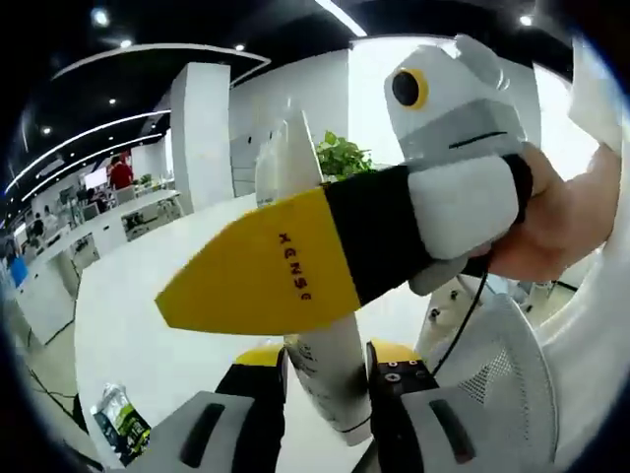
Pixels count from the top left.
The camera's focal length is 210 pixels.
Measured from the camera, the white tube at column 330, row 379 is 0.08 m away.
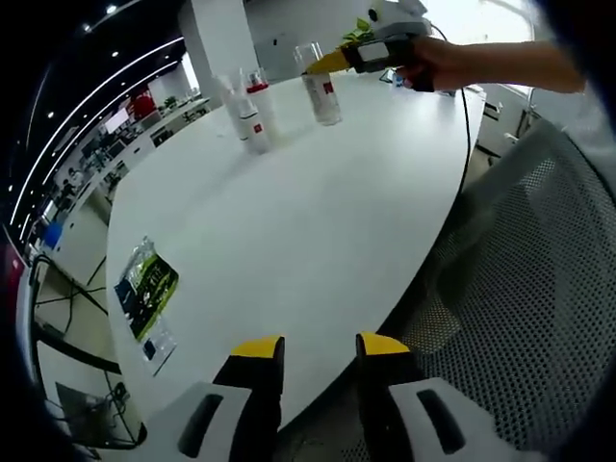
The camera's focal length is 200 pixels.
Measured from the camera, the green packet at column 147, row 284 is 0.21 m away.
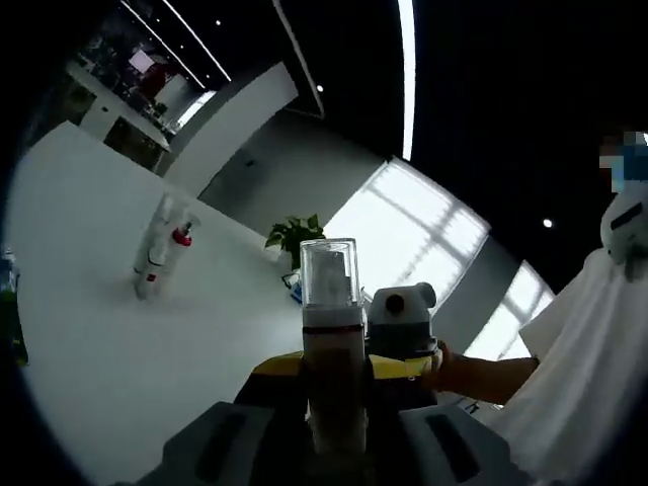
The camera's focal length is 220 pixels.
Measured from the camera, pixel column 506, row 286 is 2.23 m away.
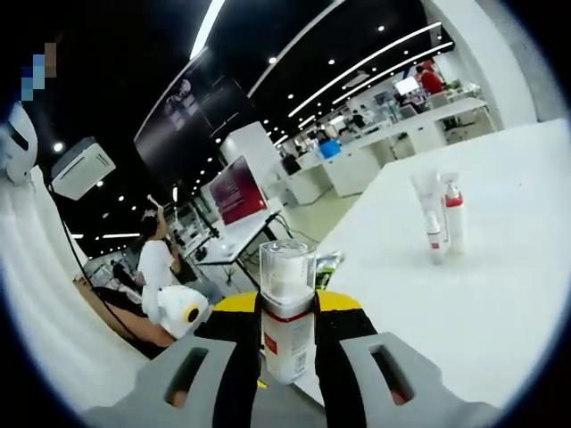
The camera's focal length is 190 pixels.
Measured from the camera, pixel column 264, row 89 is 3.51 m away.
